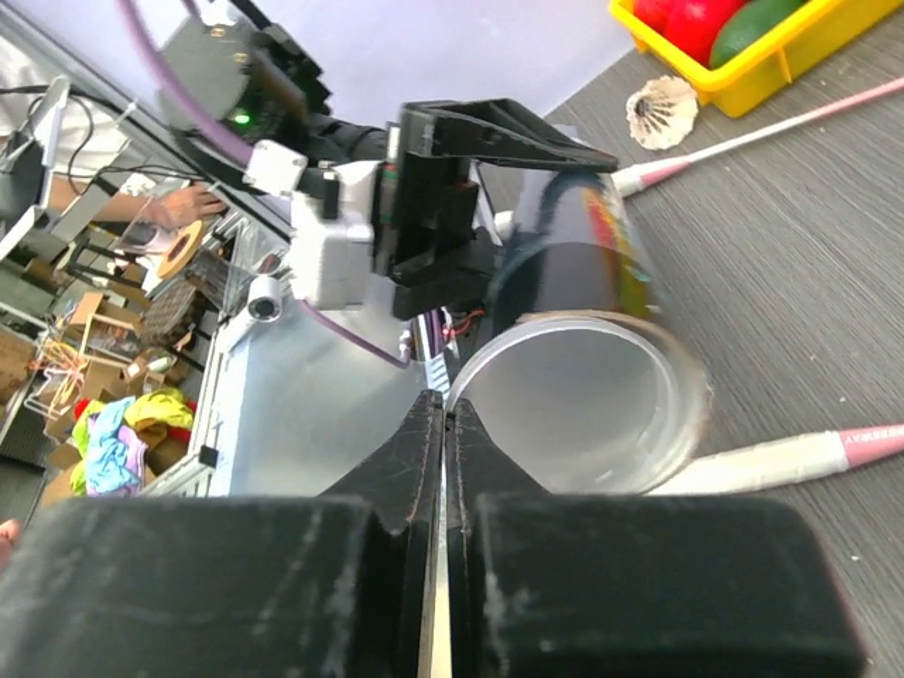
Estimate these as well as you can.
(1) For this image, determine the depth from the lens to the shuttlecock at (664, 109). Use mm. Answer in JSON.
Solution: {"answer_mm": 540}
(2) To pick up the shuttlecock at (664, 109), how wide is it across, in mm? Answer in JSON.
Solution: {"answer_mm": 63}
